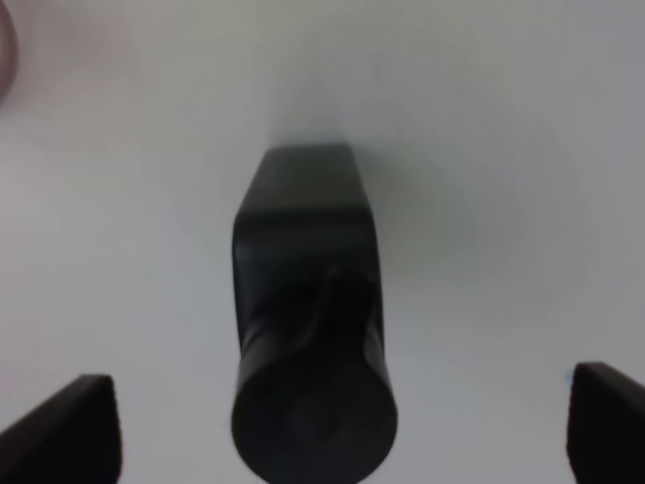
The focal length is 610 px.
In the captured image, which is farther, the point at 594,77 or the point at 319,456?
the point at 594,77

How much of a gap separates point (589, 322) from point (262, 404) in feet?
0.626

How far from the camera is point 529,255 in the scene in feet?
0.807

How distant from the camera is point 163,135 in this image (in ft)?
0.742

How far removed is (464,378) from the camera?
0.264 metres

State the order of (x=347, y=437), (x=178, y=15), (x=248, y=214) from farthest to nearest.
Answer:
(x=178, y=15)
(x=248, y=214)
(x=347, y=437)

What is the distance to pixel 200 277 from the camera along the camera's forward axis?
0.803ft

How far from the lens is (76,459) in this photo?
4.06 inches

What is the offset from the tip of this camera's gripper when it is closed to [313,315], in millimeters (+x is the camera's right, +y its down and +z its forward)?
(-6, -17, 4)

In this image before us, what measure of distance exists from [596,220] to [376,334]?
0.147 m

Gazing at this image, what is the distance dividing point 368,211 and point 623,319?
0.544ft

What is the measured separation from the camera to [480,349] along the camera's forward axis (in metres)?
0.259

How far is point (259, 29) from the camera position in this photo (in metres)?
0.215

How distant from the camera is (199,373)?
0.259 metres

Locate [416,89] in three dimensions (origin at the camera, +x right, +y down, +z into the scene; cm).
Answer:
(3.5, -5.7, 22.4)

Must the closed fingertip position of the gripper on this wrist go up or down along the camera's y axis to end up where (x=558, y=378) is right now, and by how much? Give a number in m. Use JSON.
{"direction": "down", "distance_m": 0.027}

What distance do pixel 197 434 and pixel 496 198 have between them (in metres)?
0.162

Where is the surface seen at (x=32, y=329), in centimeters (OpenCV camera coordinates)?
(-11.7, 3.4, 25.0)

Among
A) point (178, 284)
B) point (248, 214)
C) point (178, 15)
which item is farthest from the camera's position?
point (178, 284)

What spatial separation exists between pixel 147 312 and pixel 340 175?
117 mm

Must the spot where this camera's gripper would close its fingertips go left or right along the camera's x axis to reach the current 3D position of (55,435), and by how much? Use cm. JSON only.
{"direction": "left", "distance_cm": 4.6}

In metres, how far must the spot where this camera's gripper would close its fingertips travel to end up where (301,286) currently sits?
0.030

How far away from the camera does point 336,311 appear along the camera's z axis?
0.125 metres

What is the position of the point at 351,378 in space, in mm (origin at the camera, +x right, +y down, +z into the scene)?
(5, 24, 110)

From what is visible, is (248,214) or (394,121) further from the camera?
(394,121)

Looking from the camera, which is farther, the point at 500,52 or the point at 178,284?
the point at 178,284

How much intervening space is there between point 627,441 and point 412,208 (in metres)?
0.149
